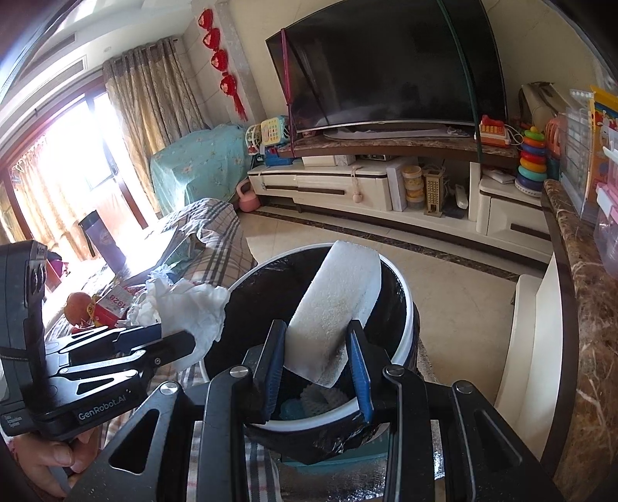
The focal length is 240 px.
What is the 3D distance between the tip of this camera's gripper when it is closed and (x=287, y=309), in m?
0.18

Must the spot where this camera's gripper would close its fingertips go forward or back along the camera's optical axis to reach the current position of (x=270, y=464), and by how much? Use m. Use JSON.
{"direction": "forward", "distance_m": 0.021}

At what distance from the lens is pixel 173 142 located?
1988mm

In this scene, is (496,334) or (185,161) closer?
(496,334)

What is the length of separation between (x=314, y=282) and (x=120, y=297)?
1.168 ft

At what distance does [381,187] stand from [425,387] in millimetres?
1044

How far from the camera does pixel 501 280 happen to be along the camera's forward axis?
696 millimetres

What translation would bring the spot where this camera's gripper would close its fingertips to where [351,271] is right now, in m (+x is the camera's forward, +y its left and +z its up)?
(0.001, -0.020, 0.033)

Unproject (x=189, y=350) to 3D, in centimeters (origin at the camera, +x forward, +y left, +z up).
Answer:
(15.2, 9.3, -6.4)

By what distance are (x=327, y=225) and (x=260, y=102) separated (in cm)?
125.7

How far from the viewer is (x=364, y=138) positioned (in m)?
0.98

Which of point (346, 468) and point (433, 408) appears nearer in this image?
point (433, 408)

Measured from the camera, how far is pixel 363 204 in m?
1.13

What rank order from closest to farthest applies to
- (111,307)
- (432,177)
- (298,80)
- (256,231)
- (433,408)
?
(433,408)
(111,307)
(432,177)
(298,80)
(256,231)

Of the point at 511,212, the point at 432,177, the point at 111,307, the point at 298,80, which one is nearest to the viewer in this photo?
the point at 111,307

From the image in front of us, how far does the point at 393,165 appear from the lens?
943 millimetres

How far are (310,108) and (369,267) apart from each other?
141.5 centimetres

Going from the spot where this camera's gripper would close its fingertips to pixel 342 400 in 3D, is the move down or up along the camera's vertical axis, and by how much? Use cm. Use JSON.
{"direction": "down", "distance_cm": 11.0}

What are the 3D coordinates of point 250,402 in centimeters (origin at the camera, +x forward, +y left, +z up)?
(6.6, 2.0, -4.4)

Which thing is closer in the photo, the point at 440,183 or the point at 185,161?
the point at 440,183

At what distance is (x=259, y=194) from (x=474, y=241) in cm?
149.4

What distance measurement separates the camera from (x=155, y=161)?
1750mm

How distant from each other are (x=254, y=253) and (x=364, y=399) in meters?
1.32

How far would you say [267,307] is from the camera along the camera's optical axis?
290 millimetres

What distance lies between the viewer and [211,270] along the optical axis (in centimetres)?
35.6

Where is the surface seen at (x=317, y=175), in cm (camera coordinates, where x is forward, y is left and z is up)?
(121.4, -2.0, 48.1)

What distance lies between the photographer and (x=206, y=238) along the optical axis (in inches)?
17.89
